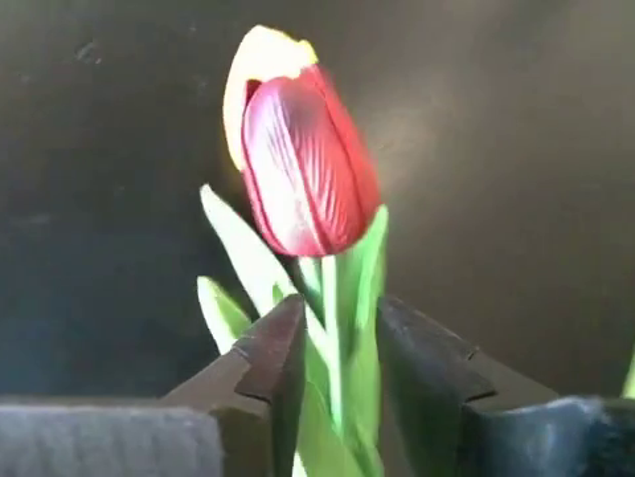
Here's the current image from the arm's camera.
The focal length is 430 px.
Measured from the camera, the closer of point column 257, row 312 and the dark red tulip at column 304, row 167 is the dark red tulip at column 304, row 167.
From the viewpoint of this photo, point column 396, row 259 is 155 millimeters away.
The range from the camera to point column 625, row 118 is 183 millimeters.
